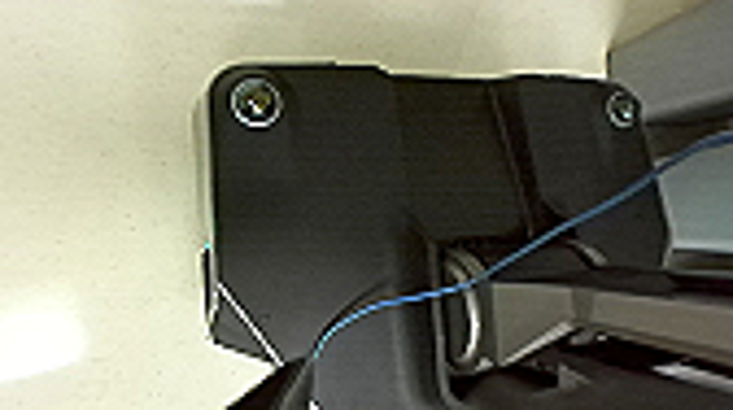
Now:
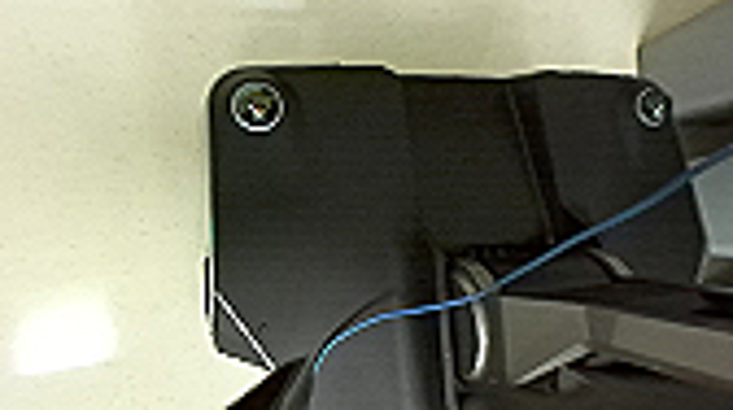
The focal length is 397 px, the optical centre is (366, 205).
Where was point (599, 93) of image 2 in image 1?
[576, 96]
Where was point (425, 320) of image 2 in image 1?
[419, 307]
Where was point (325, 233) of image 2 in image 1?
[323, 226]
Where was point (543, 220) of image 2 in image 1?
[525, 214]
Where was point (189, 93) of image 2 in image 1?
[177, 88]
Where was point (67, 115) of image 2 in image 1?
[51, 108]
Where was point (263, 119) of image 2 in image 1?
[263, 115]
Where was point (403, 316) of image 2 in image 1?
[402, 302]
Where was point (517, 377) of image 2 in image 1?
[507, 355]
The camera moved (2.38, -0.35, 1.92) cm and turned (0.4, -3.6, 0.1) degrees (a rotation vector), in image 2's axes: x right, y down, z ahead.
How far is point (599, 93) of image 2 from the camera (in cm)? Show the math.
Match in image 1: (576, 96)
Lens distortion: small
Corrected for the turn = (576, 96) rotated by (-0.4, 3.6, -0.1) degrees = (608, 95)
Parallax in x = 608 - 599 = 9 px, too small to triangulate
Depth by eye: about 54.7 cm
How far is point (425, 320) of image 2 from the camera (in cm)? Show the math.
Match in image 1: (419, 307)
Lens distortion: small
Corrected for the turn = (419, 307) rotated by (-0.4, 3.6, -0.1) degrees = (445, 311)
Parallax in x = 445 - 425 = 20 px
Pixels from centre = 445 - 366 = 79 px
Depth = (focal length * move right - pixels from centre * move ahead) / parallax = (397 * 2.38 - 79 * 1.92) / 20 = (944.86 - 151.68) / 20 = 793.18 / 20 = 39.7 cm
